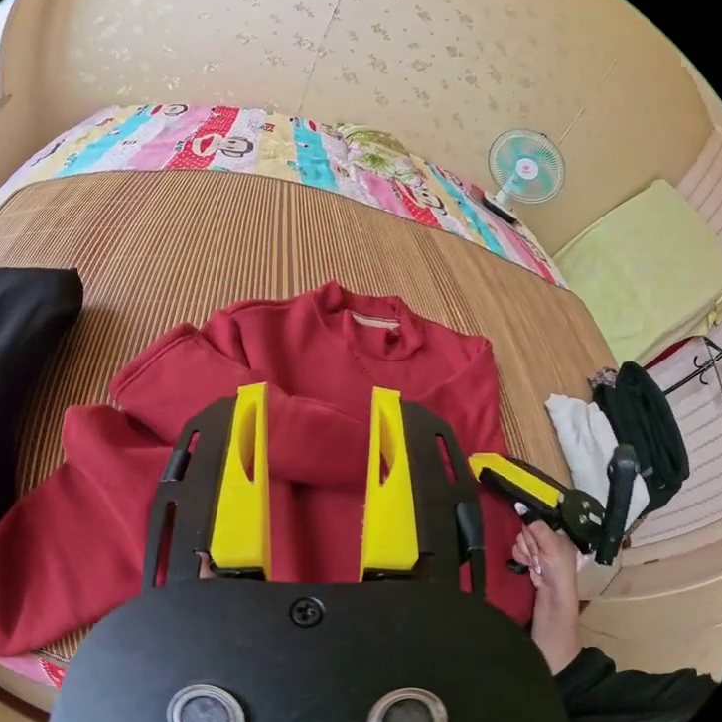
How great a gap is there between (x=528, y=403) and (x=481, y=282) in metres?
0.34

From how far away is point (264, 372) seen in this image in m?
0.27

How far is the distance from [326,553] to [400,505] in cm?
20.1

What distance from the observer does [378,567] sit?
57 millimetres

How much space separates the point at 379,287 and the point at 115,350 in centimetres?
41.4

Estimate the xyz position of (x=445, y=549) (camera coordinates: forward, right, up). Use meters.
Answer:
(0.061, 0.024, -0.048)

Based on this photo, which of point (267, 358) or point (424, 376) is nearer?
point (267, 358)

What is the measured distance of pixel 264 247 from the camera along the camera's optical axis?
1.403ft

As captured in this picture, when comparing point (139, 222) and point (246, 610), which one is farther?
point (139, 222)

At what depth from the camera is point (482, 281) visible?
69.8 cm

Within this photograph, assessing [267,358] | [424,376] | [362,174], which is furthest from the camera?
[362,174]

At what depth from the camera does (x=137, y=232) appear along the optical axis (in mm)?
342

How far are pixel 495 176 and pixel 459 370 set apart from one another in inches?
53.09

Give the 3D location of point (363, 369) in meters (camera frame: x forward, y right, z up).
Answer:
(0.358, 0.004, -0.011)

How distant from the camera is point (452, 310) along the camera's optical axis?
0.56 meters

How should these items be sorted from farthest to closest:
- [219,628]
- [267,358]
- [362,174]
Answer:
[362,174] > [267,358] > [219,628]

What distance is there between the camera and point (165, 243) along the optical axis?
1.147 ft

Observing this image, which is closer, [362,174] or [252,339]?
[252,339]

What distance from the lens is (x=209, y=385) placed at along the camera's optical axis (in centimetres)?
21.9

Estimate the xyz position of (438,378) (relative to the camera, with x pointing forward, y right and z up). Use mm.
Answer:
(405, 114, -24)

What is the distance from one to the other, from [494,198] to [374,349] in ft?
4.75

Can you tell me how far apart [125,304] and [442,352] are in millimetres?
462

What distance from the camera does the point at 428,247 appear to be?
26.49 inches
